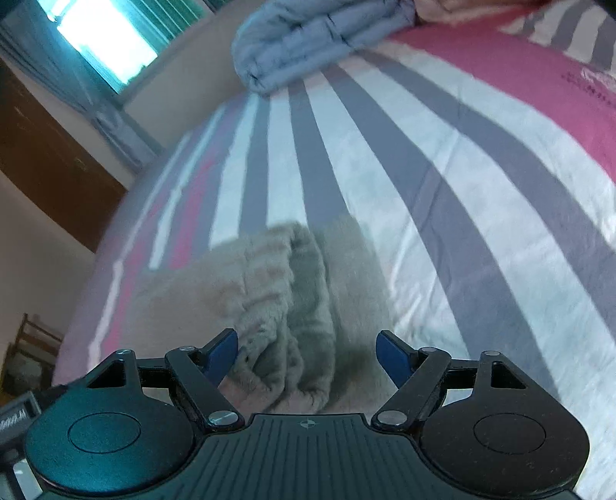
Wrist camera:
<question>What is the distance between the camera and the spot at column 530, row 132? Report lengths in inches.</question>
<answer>I'd say 8.7 inches.</answer>
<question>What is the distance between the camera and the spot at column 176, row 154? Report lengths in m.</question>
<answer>Approximately 1.031 metres.</answer>
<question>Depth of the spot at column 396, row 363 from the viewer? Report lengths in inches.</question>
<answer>Roughly 4.1 inches from the viewpoint.</answer>
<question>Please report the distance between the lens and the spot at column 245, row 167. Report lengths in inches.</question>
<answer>20.3 inches, roughly.</answer>
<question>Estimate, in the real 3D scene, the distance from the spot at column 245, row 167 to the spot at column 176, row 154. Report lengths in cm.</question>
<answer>Straight line: 72.3 centimetres.</answer>
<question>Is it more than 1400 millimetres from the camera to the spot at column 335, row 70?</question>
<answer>no</answer>
